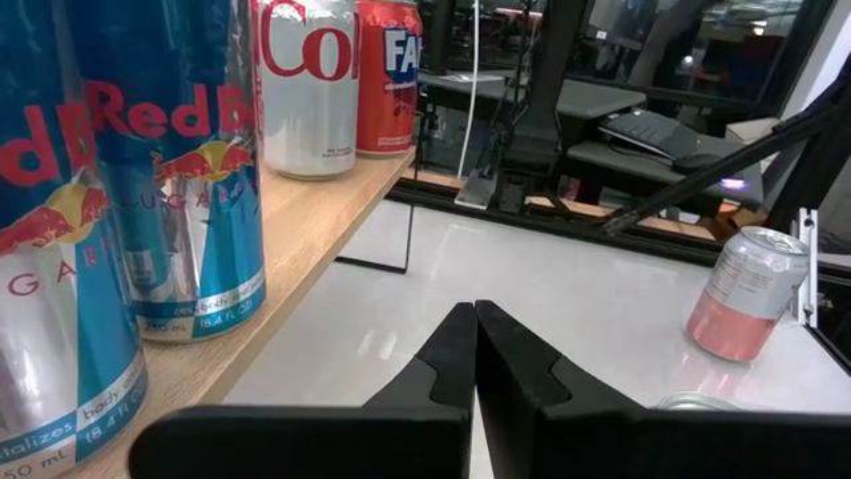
Q1. Taking the dark red can at pixel (391, 24) as the reference point, is the blue can at pixel (164, 51) to the right or to the left in the picture?
A1. Left.

Q2. Considering only the image's vertical axis, to reach the blue can at pixel (164, 51), which way does the Diet Coke can at pixel (761, 270) need to move?
A2. Up.

Q3. Take the Diet Coke can at pixel (761, 270) as the reference point: in the frame, is the dark red can at pixel (391, 24) up or down from it?
A3. Up.

